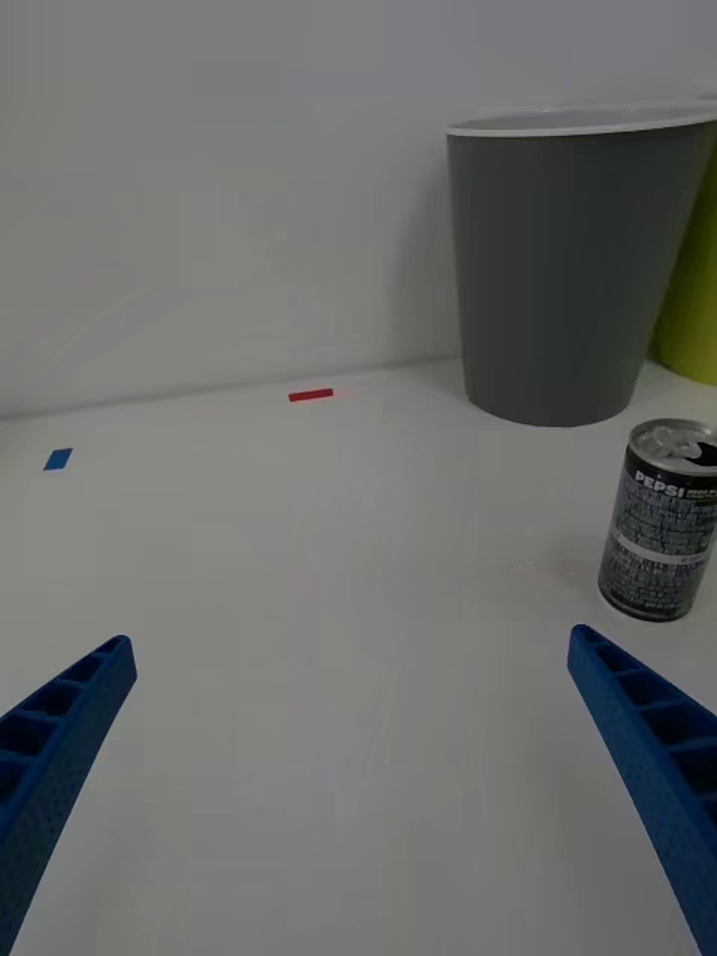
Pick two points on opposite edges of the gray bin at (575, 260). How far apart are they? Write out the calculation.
Real span ≈ 27.7 cm
Edge pixels: (580, 111), (602, 419)
Apparent span = √((602 - 580)² + (419 - 111)²) = 309 px
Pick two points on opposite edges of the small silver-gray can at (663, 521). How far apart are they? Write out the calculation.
Real span ≈ 11.2 cm
Edge pixels: (642, 620), (686, 420)
Apparent span = √((686 - 642)² + (620 - 420)²) = 205 px
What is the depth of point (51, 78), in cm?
46.2
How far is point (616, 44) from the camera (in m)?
0.51
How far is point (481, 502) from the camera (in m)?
0.43
